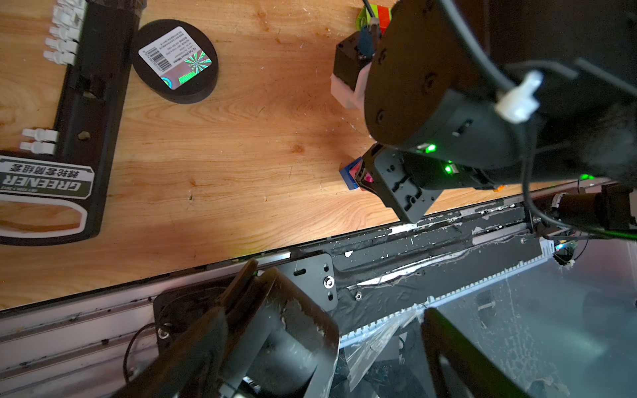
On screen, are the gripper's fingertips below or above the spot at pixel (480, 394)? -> above
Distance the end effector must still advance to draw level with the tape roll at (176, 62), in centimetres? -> 21.1cm
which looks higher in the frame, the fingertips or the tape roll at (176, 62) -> the tape roll at (176, 62)
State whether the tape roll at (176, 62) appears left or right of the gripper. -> left
